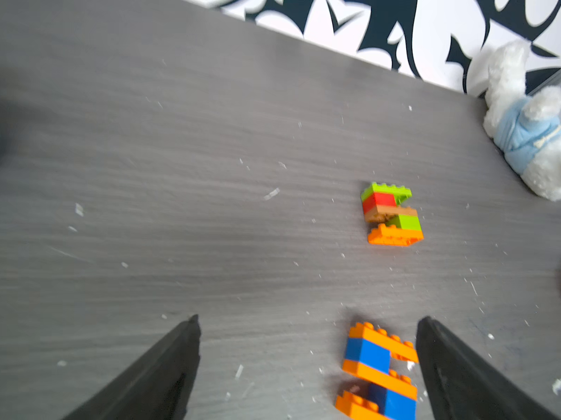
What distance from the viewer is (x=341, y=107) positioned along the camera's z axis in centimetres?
41.6

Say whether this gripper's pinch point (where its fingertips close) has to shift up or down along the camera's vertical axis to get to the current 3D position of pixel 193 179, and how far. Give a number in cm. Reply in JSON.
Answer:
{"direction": "up", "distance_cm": 8.2}

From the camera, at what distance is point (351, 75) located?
0.471 meters

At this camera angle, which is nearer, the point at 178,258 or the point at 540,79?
the point at 178,258

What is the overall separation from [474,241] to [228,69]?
47.5cm

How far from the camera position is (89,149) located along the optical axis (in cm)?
27.4

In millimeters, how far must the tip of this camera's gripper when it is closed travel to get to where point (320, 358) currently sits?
171

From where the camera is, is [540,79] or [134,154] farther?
[540,79]

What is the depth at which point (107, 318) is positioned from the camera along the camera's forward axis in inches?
8.50

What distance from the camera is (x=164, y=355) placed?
8.1cm

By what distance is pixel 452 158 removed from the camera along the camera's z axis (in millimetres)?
430

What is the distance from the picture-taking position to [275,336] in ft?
0.776

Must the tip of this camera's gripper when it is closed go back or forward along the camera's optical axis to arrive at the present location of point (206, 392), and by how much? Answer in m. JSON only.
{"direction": "forward", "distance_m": 0.112}

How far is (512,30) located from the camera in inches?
17.88

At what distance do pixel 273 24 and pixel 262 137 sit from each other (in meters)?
0.277

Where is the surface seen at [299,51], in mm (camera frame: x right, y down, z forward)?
(39, -298, 462)

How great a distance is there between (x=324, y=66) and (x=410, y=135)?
0.215 metres

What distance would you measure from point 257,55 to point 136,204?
318mm

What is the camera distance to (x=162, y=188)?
0.273m

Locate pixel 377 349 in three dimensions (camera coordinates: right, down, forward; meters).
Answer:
(0.094, 0.126, 0.222)

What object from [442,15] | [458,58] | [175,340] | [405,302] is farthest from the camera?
[458,58]

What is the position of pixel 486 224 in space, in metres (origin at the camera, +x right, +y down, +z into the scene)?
(0.357, 0.023, 0.372)

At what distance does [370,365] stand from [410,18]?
575 mm

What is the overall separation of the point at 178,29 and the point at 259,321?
1.431 ft

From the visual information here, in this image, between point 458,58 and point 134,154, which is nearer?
point 134,154

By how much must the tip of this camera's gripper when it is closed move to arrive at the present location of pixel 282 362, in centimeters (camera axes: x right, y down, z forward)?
(-0.7, 8.8, 13.2)

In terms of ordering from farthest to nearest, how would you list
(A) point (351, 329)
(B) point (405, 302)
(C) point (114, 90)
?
(C) point (114, 90), (B) point (405, 302), (A) point (351, 329)
